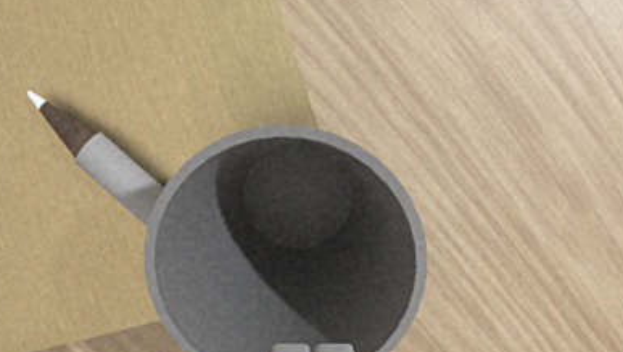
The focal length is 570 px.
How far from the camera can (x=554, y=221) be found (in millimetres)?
253

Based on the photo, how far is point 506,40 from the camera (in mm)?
241

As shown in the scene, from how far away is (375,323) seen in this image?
0.536ft

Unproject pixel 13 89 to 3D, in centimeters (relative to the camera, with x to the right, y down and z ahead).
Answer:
(-14.2, -4.3, 24.5)

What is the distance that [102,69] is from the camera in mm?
243

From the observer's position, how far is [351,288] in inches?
7.67

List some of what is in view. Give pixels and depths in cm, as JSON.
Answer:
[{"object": "marker", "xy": [103, 163], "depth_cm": 23.2}, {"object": "cup", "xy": [284, 251], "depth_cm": 24.6}]

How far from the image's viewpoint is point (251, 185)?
24.7cm

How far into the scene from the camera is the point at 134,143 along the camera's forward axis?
0.25m

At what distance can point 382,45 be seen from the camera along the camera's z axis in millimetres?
242
